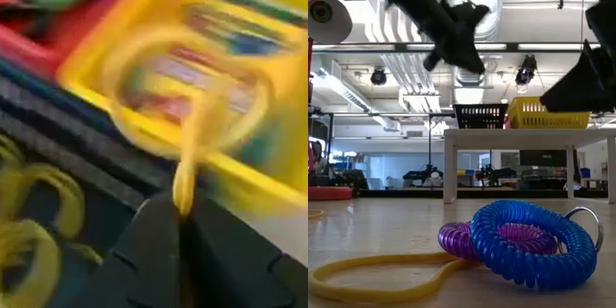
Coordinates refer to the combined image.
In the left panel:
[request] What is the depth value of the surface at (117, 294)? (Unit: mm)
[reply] Maybe 63 mm.
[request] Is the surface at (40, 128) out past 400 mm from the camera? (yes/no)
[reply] no
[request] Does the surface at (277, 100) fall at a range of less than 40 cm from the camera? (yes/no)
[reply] yes
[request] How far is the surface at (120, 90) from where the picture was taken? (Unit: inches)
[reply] 8.7 in or so.
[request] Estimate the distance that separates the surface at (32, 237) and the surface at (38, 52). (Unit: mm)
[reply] About 83 mm apart.
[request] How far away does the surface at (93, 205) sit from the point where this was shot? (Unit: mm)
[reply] Close to 236 mm.
